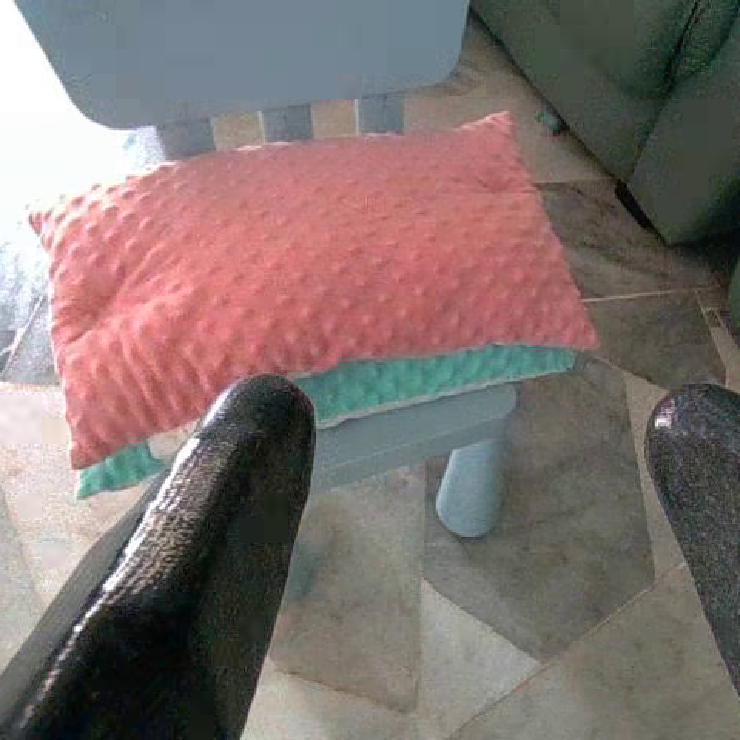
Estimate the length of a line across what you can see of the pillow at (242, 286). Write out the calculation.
Physical size: about 39.6 cm
Opposite edges: (53, 332), (545, 215)
Size in pixels = sqrt((545 - 53)^2 + (332 - 215)^2) = 506 px
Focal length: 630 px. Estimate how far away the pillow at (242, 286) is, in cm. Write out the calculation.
Distance = focal length * physical size / size in pixels = 630 * 39.6 / 506 = 49.3 cm
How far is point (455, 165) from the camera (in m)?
0.545
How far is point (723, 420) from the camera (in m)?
0.085
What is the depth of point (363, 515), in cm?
82.1
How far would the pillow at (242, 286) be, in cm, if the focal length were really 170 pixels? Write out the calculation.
Distance = focal length * physical size / size in pixels = 170 * 39.6 / 506 = 13.3 cm
